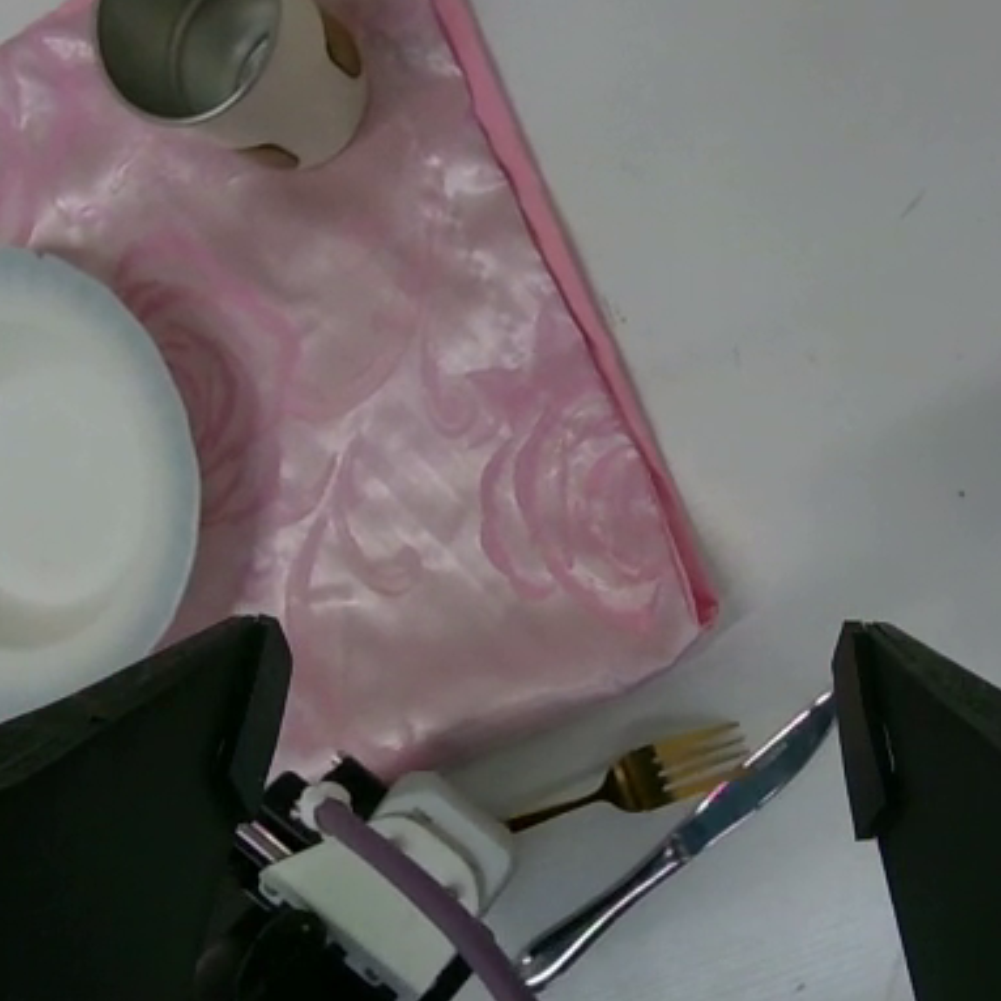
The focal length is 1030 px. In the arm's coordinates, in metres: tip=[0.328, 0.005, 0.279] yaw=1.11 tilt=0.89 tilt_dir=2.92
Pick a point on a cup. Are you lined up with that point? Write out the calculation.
Cup: pixel (220, 48)
Where the gripper would land, going straight down: (769, 554)
Gap right in the picture: about -0.226 m
Gap up in the picture: about 0.210 m
Picture right, in the arm's axes = (cos(yaw), sin(yaw)) = (cos(1.11), sin(1.11)) = (0.445, 0.896)
Picture up, in the arm's axes = (-sin(yaw), cos(yaw)) = (-0.896, 0.445)
Move = gap right * picture right + gap up * picture up = -0.226 * (0.445, 0.896) + 0.210 * (-0.896, 0.445) = (-0.289, -0.109) m
New position = tip + move = (0.328, 0.005) + (-0.289, -0.109) = (0.039, -0.104) m
Distance to move = sqrt((-0.289)^2 + (-0.109)^2) = 0.309 m
Lined up (within 0.02 m)? 0.309 >= 0.02, so no
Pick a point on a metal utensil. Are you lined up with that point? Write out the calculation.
Metal utensil: pixel (777, 761)
Where the gripper would land, going straight down: (769, 554)
Gap right in the picture: about 0.004 m
Gap up in the picture: about -0.082 m
Picture right, in the arm's axes = (cos(yaw), sin(yaw)) = (cos(1.11), sin(1.11)) = (0.445, 0.896)
Picture up, in the arm's axes = (-sin(yaw), cos(yaw)) = (-0.896, 0.445)
Move = gap right * picture right + gap up * picture up = 0.004 * (0.445, 0.896) + (-0.082) * (-0.896, 0.445) = (0.075, -0.033) m
New position = tip + move = (0.328, 0.005) + (0.075, -0.033) = (0.403, -0.028) m
Distance to move = sqrt(0.075^2 + (-0.033)^2) = 0.082 m
Lined up (within 0.02 m)? 0.082 >= 0.02, so no
